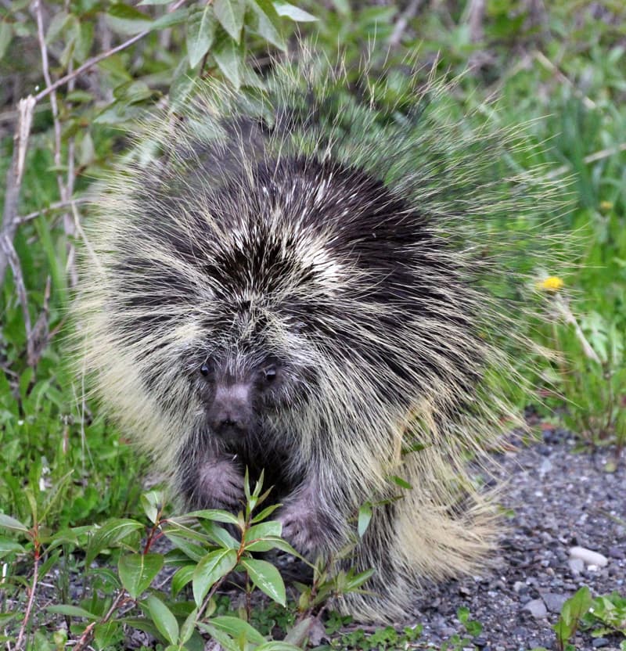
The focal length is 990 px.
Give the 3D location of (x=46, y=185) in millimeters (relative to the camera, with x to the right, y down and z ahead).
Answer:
(-1302, -686, 4824)

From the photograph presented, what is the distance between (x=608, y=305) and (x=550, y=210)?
3.70 feet

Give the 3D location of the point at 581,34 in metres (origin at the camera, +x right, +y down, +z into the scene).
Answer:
(1.59, -1.72, 5.83)

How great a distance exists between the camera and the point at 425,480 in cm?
264

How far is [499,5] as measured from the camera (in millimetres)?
5945

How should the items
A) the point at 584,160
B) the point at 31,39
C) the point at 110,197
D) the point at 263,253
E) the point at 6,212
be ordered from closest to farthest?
the point at 263,253
the point at 110,197
the point at 6,212
the point at 584,160
the point at 31,39

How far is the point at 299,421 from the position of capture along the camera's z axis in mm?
2455

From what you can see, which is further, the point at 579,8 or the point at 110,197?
the point at 579,8

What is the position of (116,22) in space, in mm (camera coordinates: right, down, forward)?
(-663, -1022, 3326)

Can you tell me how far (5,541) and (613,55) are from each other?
495 centimetres

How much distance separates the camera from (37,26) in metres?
3.79

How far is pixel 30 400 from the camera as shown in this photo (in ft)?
11.1

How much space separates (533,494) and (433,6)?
3.91 metres

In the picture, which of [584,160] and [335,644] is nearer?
[335,644]

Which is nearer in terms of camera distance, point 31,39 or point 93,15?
point 93,15

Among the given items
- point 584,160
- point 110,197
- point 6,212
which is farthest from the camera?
point 584,160

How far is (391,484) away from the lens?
254 centimetres

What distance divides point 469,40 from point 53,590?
14.0ft

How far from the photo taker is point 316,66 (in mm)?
2898

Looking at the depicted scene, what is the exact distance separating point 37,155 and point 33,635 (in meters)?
3.52

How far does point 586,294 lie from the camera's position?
3953mm

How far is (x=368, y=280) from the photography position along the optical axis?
2385 millimetres

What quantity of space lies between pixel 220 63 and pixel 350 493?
139 centimetres
